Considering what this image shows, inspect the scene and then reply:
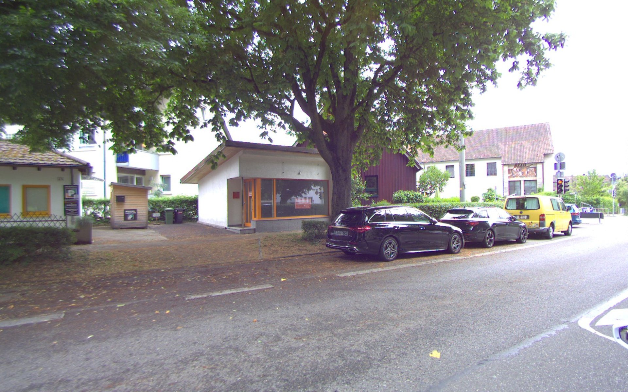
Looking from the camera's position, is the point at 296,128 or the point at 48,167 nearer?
the point at 296,128

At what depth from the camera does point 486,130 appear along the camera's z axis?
2312 inches

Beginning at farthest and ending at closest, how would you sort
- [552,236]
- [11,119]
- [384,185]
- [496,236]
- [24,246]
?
[384,185], [552,236], [496,236], [11,119], [24,246]

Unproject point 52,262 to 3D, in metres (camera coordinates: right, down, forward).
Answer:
(-5.69, 1.32, 6.93)

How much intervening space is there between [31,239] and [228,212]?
9.32m

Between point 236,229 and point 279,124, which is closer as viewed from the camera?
point 279,124

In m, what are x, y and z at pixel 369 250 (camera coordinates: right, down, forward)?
(1.36, 1.29, 8.27)

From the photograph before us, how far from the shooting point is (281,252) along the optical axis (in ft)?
30.7

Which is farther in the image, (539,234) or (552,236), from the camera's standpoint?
(539,234)

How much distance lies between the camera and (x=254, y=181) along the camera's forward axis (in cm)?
1529

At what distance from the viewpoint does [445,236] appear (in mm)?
9820

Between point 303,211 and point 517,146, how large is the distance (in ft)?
157

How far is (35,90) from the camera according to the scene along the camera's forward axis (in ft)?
23.7

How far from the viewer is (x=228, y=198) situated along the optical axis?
16.1 metres

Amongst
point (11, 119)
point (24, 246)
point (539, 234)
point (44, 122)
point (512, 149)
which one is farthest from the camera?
point (512, 149)

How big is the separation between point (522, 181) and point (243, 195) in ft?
164

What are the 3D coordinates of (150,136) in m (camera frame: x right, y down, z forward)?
(-5.66, -2.03, 10.96)

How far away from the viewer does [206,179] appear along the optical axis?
60.3 ft

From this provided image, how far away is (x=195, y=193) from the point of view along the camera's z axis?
21056 mm

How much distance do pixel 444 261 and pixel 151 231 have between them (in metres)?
12.3

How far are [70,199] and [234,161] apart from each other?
6.61 m

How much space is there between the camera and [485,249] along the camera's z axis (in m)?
10.3

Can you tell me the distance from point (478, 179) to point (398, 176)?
131 ft
